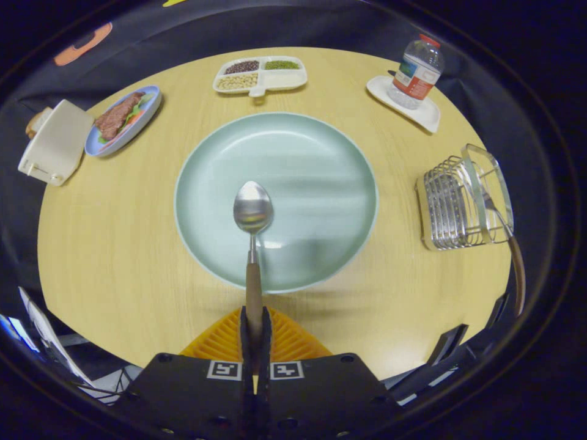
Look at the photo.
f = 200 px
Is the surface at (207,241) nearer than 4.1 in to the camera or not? No
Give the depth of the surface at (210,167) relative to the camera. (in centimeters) 20.2 cm
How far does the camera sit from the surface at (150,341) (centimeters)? 15.5 cm
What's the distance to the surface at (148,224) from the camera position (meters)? 0.193 m
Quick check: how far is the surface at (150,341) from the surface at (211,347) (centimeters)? 19.1 cm
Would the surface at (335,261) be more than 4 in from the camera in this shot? Yes
